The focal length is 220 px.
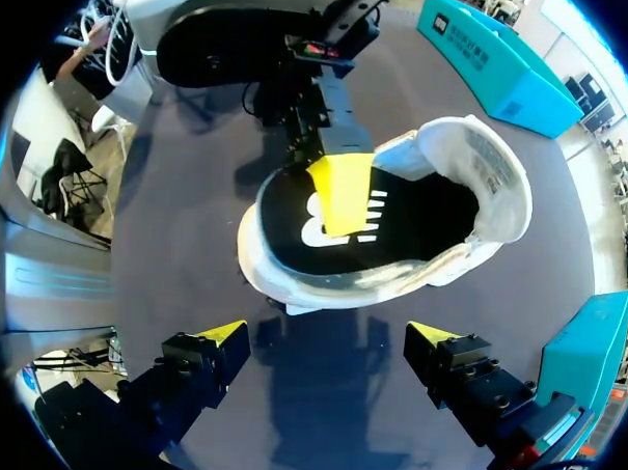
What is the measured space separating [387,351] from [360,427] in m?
0.102

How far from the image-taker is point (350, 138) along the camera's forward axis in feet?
0.286

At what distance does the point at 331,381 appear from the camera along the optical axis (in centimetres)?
18.3

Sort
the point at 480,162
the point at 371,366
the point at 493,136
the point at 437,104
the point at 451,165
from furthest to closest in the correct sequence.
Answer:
the point at 437,104
the point at 371,366
the point at 451,165
the point at 480,162
the point at 493,136

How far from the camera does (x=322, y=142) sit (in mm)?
83

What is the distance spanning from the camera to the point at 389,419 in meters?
0.167

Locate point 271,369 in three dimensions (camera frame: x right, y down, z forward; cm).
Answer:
(-4.5, 13.5, 18.8)

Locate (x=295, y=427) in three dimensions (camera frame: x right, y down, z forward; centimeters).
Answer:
(-2.5, 21.1, 17.0)

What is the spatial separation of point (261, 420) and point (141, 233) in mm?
274

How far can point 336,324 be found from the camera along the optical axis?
0.196 m

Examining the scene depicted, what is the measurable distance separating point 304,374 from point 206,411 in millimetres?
143

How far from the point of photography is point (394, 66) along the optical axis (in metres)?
0.279

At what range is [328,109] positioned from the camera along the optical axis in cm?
8.4

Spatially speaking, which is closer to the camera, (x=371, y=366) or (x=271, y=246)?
(x=271, y=246)

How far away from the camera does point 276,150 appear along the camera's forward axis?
24.1 centimetres

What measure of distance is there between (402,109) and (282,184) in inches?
10.18

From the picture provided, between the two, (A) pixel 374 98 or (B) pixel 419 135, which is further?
(A) pixel 374 98

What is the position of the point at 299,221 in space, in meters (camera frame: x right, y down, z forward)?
(-0.007, -0.006, 0.099)

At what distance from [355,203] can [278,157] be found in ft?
0.556

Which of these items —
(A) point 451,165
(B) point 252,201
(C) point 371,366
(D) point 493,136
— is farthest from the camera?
(B) point 252,201

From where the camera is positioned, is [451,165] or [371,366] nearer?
[451,165]

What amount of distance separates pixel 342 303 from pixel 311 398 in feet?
0.479

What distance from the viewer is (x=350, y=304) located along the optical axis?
11.8 cm
